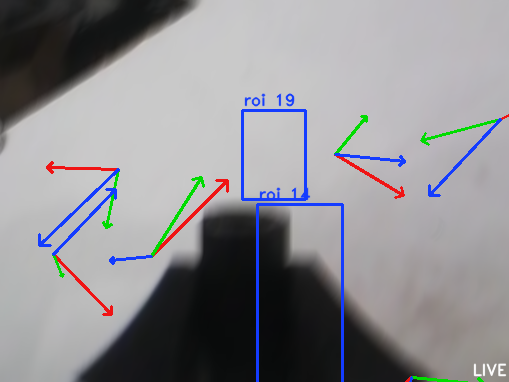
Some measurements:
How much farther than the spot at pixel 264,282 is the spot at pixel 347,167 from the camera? ~35.8 centimeters
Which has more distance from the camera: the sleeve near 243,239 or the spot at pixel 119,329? the spot at pixel 119,329
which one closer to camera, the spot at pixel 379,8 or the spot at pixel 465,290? the spot at pixel 465,290
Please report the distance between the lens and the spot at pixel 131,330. ~8.8 centimeters
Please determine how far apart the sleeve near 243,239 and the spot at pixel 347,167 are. ~36.9 centimeters
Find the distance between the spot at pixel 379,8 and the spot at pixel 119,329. ~40.1 centimeters
